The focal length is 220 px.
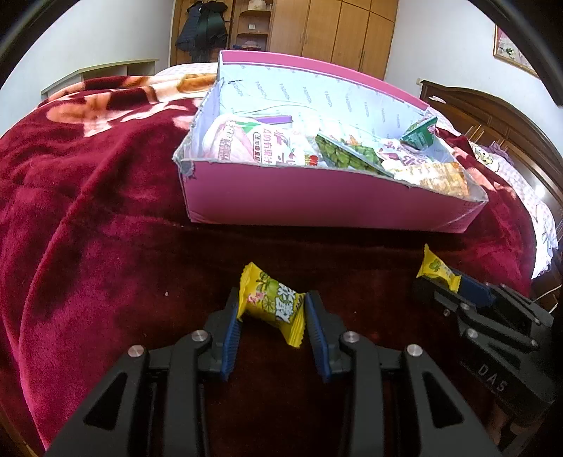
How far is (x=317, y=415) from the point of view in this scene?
0.240 ft

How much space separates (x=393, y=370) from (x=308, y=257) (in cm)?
8.4

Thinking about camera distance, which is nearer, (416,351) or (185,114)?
(416,351)

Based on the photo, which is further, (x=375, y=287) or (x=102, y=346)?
(x=375, y=287)

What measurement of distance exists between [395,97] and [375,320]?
0.866 feet

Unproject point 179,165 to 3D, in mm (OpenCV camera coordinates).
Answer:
(-45, -37, 95)

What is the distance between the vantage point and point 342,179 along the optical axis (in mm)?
108

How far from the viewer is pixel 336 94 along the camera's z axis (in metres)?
0.20

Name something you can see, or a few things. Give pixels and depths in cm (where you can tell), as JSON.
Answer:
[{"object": "yellow-green candy", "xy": [271, 304], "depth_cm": 10.0}, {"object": "wooden headboard", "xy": [492, 116]}, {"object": "pink box", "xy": [316, 204], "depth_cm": 12.3}, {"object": "red blanket", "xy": [88, 211], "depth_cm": 10.5}]

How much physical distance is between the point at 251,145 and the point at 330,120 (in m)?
0.17

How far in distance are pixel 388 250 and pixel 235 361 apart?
130mm

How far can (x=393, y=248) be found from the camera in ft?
0.49

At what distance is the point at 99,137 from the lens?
0.538 feet

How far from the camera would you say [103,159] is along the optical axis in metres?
0.13

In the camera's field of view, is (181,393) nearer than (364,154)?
Yes

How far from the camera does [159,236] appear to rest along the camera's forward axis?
118mm

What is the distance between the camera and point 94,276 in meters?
0.09

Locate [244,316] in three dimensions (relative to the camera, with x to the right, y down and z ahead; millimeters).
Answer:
(-14, 39, 105)
